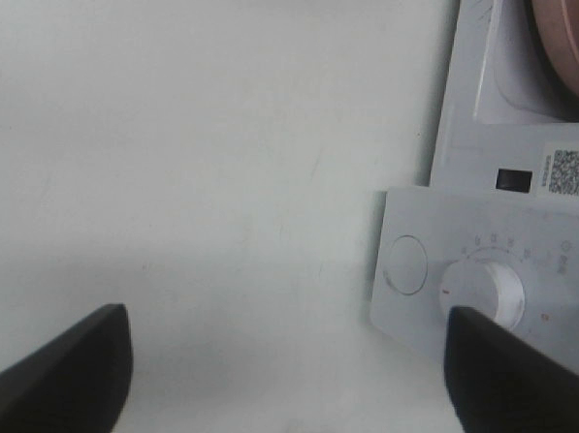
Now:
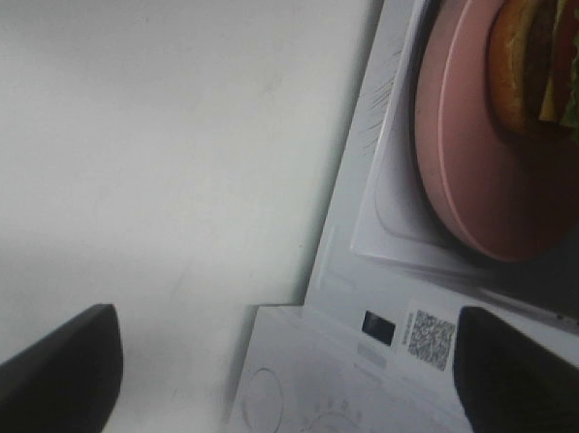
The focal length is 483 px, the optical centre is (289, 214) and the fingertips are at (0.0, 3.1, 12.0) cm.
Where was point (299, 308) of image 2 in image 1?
[426, 186]
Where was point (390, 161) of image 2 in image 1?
[505, 28]
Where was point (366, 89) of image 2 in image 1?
out of view
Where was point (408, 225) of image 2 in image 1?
[527, 95]
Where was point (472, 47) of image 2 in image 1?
out of view
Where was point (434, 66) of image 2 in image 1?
out of view
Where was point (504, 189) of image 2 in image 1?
out of view
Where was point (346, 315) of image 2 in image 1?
[476, 180]
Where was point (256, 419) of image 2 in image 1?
[401, 281]
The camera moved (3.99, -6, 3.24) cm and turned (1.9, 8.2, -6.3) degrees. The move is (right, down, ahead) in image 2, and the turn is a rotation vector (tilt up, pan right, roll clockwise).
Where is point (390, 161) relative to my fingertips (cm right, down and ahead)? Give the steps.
In image 1: (505, 28)
Lens distortion: small
With the camera's turn undone = (505, 28) rotated by (-1.9, -8.2, 6.3) degrees = (441, 75)
Disparity in y = 75 - 161 = -86 px
Pixels from centre = 75 - 214 = -139 px
Depth = (focal length * move down - pixels from centre * move ahead) / disparity = (483 * (-6) - (-139) * 3.24) / (-86) = (-2898 - (-450.36)) / (-86) = -2447.64 / (-86) = 28.5 cm
Right of the camera = (x - centre x) * depth / focal length = (390 - 289) * 28.5 / 483 = 6.0 cm
Down from the camera = (y - centre y) * depth / focal length = (161 - 214) * 28.5 / 483 = -3.1 cm
Offset = (right, down, depth) - fingertips = (6.0, -3.1, 28.5) - (0.0, 3.1, 12.0) = (6.0, -6.2, 16.5) cm
Would closing now pinch that exact spot? no
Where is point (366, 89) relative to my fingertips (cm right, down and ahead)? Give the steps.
In image 1: out of view, so can't triangulate
Estimated depth ≈ 30.4 cm
Right of the camera = (x - centre x) * depth / focal length = (366 - 289) * 30.4 / 483 = 4.8 cm
Down from the camera = (y - centre y) * depth / focal length = (89 - 214) * 30.4 / 483 = -7.9 cm
Offset = (right, down, depth) - fingertips = (4.8, -7.9, 30.4) - (0.0, 3.1, 12.0) = (4.8, -11.0, 18.4) cm
Would closing now pinch that exact spot? no
